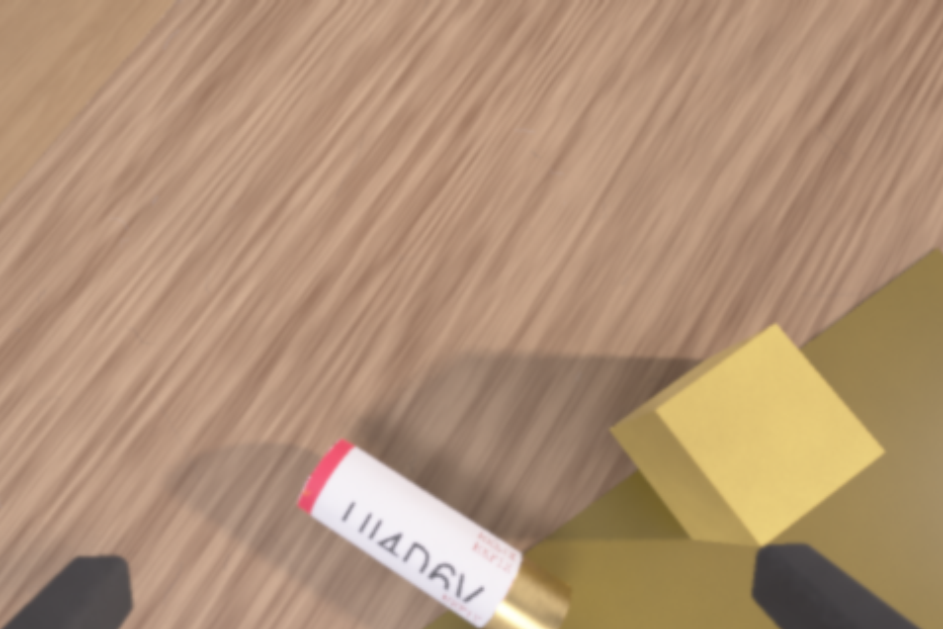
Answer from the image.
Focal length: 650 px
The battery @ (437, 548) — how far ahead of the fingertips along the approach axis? 47 millimeters
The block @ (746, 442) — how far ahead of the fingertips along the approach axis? 42 millimeters
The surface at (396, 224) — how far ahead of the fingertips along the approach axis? 110 millimeters
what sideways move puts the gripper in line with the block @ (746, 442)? 71 millimeters to the right
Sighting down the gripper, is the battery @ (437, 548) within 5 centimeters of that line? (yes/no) yes
